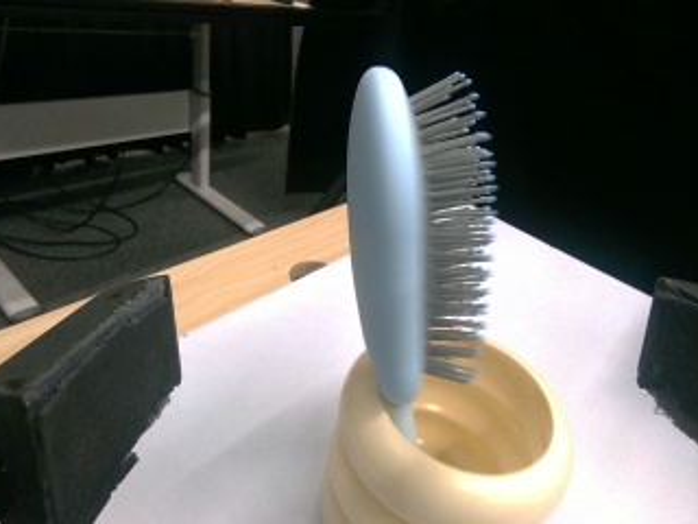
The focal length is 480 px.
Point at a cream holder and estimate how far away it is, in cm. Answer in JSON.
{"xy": [515, 422], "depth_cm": 23.8}
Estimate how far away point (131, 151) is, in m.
1.95
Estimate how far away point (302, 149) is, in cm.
155.5
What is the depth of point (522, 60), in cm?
81.1
